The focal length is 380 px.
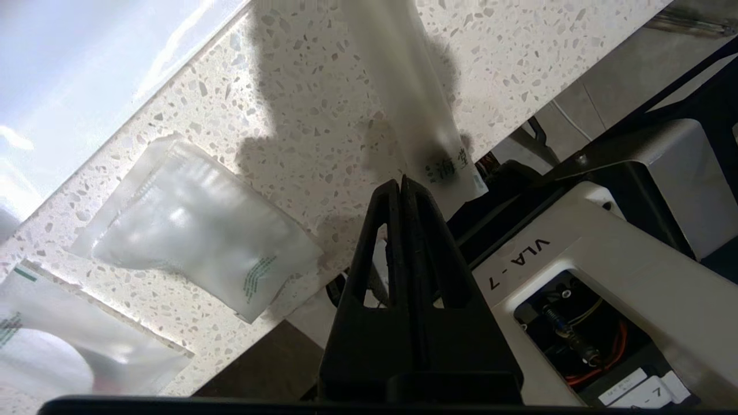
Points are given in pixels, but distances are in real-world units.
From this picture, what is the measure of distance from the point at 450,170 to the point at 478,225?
21.1 cm

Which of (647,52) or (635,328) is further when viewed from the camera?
(647,52)

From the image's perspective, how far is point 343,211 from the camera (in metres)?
0.198

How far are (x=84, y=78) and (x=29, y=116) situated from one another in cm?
2.9

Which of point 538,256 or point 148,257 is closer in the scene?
point 148,257

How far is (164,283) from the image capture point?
7.78 inches

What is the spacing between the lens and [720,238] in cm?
33.3

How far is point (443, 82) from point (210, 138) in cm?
11.3

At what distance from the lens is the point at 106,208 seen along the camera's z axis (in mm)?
167

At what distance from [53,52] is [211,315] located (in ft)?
0.462

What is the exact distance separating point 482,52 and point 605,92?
42.53 inches

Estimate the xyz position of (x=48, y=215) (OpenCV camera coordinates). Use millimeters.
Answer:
(-151, 2, 174)

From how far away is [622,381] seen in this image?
1.141ft

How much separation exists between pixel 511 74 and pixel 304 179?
0.115 meters

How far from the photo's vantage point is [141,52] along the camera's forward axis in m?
0.155

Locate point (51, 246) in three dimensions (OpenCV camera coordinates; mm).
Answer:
(-154, 17, 180)

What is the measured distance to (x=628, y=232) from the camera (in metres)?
0.256

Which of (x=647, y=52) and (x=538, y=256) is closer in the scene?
(x=538, y=256)

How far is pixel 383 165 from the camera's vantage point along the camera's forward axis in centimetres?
19.2

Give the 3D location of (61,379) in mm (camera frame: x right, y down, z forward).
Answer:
(-165, 90, 199)

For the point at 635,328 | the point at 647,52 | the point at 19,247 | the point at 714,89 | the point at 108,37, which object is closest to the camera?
the point at 108,37

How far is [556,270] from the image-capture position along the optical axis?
0.281 metres

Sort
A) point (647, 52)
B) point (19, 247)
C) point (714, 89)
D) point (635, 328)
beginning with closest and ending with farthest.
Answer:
1. point (19, 247)
2. point (714, 89)
3. point (635, 328)
4. point (647, 52)
